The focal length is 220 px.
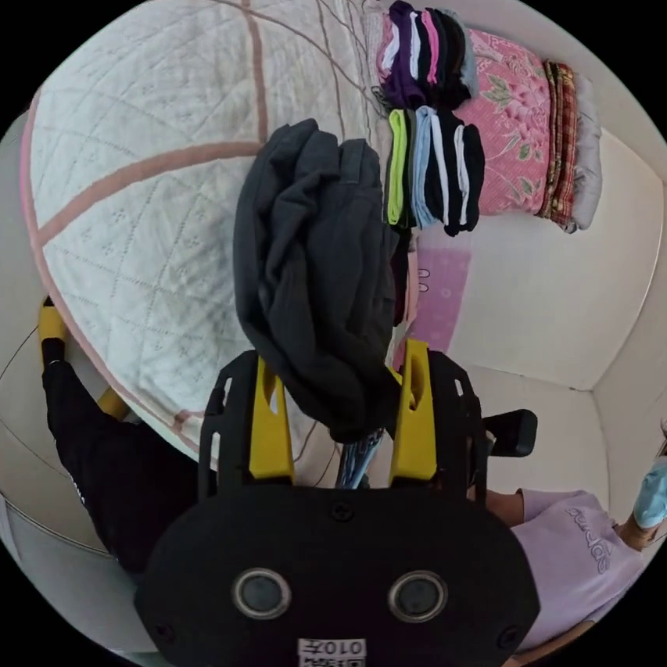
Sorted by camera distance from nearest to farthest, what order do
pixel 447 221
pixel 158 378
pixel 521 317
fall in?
pixel 158 378
pixel 447 221
pixel 521 317

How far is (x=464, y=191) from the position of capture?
0.49 meters

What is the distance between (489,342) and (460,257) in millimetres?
913

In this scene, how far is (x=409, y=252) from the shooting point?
2.282 ft

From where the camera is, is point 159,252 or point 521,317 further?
point 521,317

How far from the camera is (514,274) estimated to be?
1352 mm

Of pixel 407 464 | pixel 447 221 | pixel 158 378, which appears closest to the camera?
pixel 407 464

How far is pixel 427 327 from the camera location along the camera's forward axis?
204.8 centimetres

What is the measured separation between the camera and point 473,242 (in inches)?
54.49

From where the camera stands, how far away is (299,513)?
4.4 centimetres

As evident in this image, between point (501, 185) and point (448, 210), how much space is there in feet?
1.56

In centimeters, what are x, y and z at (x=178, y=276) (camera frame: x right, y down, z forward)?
(-11.5, -4.3, 13.6)

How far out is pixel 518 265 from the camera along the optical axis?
129.3 centimetres

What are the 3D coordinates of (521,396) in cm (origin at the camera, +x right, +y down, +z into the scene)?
(189.6, 61.4, 166.6)

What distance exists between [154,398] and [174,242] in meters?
0.15

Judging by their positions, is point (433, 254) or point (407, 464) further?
point (433, 254)

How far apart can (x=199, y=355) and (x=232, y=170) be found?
157 millimetres

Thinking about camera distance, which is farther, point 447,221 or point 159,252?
point 447,221

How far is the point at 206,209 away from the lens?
0.435 ft

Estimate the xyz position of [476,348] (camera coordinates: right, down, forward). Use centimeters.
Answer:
(143.9, 13.7, 193.1)

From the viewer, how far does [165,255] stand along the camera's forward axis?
122 mm

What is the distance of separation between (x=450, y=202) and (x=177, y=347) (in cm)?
72.8

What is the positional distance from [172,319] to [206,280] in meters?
0.04
